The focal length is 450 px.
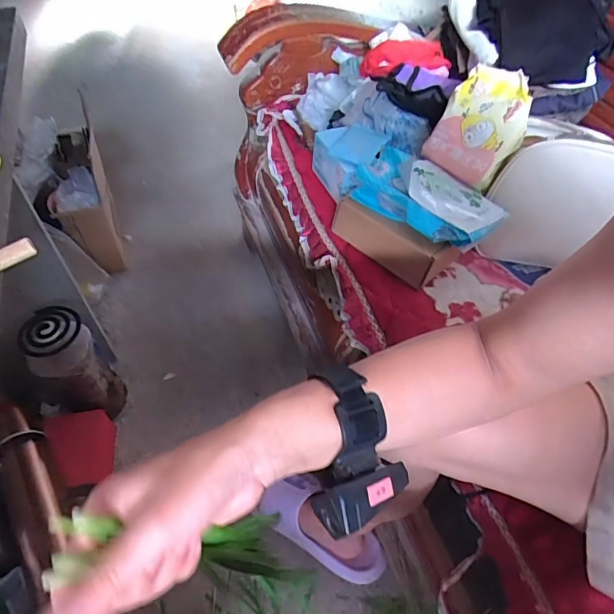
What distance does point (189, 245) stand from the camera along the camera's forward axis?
1.270 metres

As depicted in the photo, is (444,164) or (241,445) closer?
(241,445)

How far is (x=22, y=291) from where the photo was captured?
785 mm

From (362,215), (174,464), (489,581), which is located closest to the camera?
(174,464)

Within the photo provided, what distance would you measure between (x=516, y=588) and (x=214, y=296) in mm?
937

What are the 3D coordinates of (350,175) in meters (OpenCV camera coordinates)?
(0.072, -0.215, 0.733)

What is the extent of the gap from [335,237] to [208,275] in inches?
21.70

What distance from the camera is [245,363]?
3.067 feet

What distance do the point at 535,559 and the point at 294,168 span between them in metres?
0.728

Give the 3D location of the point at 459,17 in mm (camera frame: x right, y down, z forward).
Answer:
(292, -556, 859)

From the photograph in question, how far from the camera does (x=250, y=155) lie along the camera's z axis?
104.1cm

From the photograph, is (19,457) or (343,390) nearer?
(343,390)

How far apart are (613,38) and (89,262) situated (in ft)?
3.708

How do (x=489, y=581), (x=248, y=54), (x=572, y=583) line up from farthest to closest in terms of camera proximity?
1. (x=248, y=54)
2. (x=489, y=581)
3. (x=572, y=583)

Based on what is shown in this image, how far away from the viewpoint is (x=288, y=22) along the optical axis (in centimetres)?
85.2

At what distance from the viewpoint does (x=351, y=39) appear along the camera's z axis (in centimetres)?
96.5

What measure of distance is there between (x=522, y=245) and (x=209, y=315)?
793 millimetres

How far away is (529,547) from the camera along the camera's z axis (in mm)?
496

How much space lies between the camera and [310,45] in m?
0.942

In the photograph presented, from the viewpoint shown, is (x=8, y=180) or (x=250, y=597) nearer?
(x=8, y=180)

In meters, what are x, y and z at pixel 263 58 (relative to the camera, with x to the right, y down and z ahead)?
(-0.089, -0.515, 0.925)

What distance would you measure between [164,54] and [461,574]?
2.244 metres

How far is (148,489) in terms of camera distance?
0.782ft
